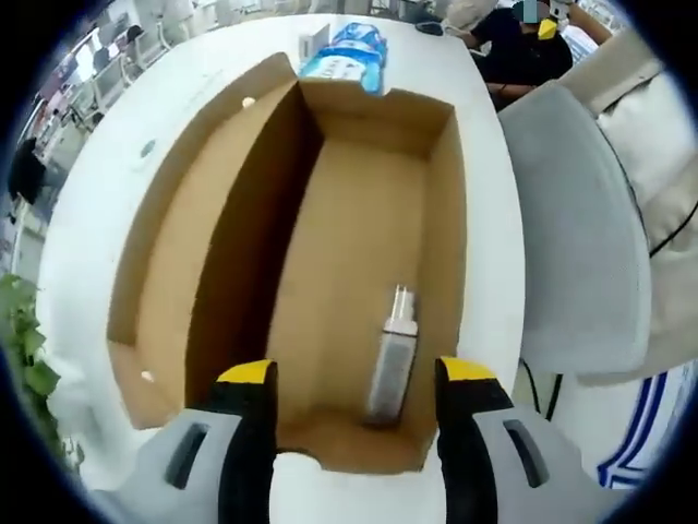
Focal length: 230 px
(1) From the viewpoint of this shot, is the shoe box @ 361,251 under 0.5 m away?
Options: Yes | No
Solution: Yes
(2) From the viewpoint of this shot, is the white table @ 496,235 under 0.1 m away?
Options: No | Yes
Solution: No
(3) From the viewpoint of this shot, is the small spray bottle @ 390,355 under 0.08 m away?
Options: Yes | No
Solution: No
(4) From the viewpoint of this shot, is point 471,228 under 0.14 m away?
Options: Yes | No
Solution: No
